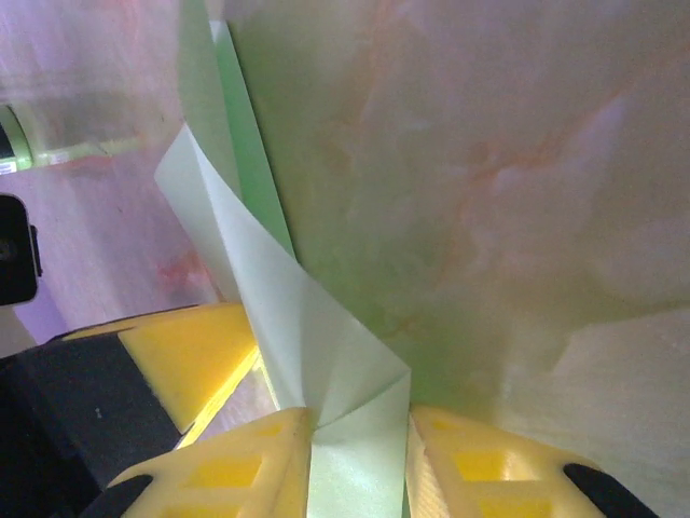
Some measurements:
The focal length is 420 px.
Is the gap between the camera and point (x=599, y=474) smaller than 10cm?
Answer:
Yes.
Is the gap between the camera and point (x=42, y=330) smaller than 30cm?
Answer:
No.
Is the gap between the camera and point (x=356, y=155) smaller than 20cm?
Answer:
Yes.
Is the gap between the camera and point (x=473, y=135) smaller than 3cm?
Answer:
No.
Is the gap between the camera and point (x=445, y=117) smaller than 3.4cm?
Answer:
No.
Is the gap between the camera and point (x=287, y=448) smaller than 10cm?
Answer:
Yes.
